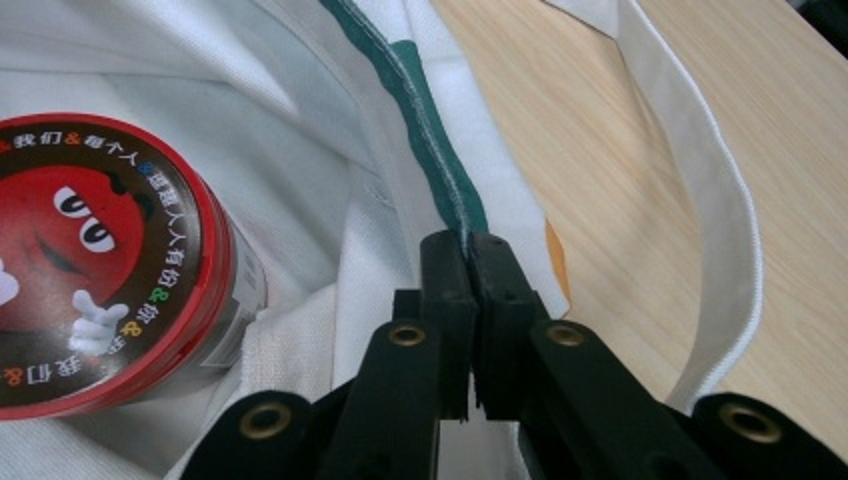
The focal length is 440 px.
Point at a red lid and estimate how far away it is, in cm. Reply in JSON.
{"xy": [113, 237], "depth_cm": 8.9}
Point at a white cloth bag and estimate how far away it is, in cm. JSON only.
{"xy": [311, 97], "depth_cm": 14.5}
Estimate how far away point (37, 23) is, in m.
0.156
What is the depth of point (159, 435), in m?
0.143
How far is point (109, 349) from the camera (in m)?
0.084
